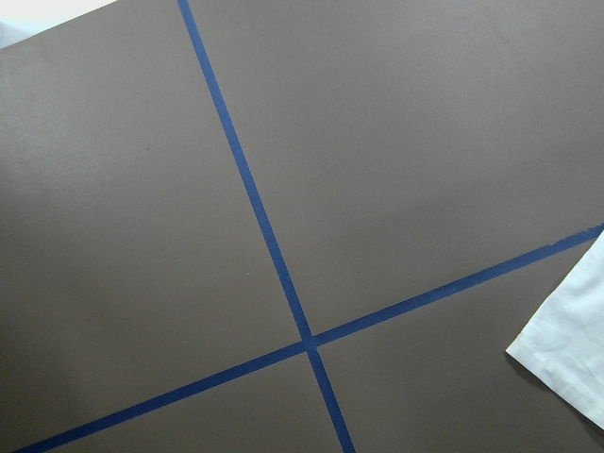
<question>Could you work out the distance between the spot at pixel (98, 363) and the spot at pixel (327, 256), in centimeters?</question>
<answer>Best guess: 23.2 cm.</answer>
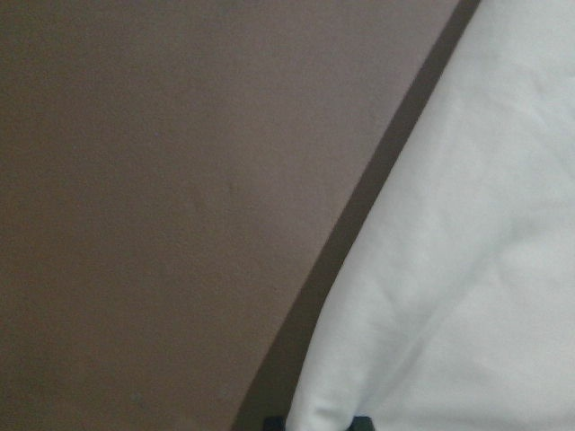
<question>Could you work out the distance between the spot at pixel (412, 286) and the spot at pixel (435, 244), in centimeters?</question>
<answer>Best guess: 1.9 cm.</answer>
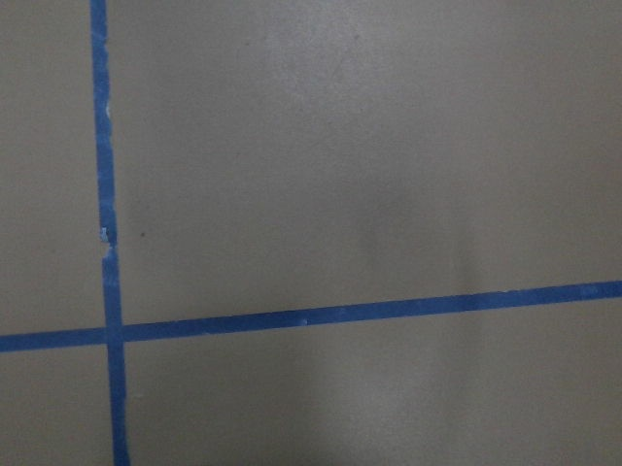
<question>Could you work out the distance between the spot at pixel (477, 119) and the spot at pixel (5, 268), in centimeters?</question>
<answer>Best guess: 29.7 cm.</answer>
